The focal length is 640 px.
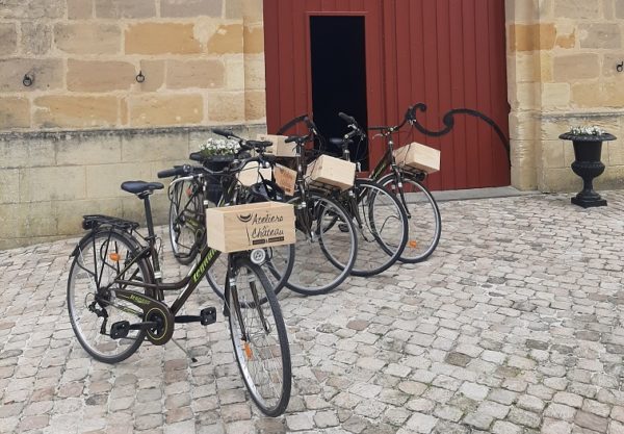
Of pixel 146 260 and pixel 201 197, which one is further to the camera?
pixel 201 197

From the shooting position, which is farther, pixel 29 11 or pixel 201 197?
pixel 29 11

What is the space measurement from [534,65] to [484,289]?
4.39 meters

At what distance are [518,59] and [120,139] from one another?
482cm

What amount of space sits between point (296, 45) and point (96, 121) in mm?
2562

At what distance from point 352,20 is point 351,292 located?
450cm

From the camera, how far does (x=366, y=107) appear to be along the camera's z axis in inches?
315

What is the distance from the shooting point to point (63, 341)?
3816 mm

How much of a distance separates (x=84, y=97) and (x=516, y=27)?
5.10 metres

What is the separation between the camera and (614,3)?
25.4ft

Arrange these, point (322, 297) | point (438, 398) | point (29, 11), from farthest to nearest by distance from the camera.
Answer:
point (29, 11)
point (322, 297)
point (438, 398)

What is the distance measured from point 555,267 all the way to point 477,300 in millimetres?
1038

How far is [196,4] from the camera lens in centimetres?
664

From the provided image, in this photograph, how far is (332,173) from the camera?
4.44 meters

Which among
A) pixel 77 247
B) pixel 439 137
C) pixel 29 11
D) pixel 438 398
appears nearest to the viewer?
pixel 438 398

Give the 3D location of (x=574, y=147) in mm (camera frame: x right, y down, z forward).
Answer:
(3003, -797, 7301)

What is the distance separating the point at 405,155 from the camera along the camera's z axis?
5.11m

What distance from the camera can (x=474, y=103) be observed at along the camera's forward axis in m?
8.12

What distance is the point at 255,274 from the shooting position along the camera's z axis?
287 centimetres

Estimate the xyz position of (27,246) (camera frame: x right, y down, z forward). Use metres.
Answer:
(-2.82, 0.29, 6.33)

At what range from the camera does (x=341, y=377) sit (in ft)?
10.5

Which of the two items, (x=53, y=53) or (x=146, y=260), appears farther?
(x=53, y=53)

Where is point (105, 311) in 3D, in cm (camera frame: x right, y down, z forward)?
(-111, 51, 342)
